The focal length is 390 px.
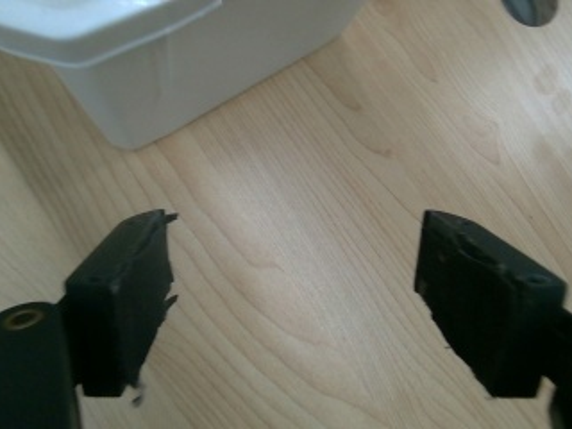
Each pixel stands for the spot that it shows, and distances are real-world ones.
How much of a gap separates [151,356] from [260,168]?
0.114m

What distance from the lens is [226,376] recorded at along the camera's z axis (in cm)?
19.9

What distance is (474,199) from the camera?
0.249 meters

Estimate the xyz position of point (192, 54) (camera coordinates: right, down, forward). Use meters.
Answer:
(-0.033, -0.057, 0.135)

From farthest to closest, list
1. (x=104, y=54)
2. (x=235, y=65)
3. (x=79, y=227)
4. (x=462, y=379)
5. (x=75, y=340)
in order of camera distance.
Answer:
(x=462, y=379)
(x=79, y=227)
(x=235, y=65)
(x=104, y=54)
(x=75, y=340)

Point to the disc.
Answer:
(531, 6)

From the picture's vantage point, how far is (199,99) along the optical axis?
0.591 feet

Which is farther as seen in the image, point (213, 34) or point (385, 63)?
point (385, 63)

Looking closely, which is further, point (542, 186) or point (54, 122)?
point (542, 186)

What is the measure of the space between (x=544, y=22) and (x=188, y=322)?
31.1 cm

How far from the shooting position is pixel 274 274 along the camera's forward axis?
21.2cm

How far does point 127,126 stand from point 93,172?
5.2 cm

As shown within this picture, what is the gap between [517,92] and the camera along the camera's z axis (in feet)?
0.881

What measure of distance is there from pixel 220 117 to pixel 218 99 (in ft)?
0.058

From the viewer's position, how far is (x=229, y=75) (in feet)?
0.586

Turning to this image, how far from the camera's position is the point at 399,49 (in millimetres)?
250

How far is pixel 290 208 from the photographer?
0.219 meters

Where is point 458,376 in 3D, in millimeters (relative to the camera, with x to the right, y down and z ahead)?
(100, 94, 231)
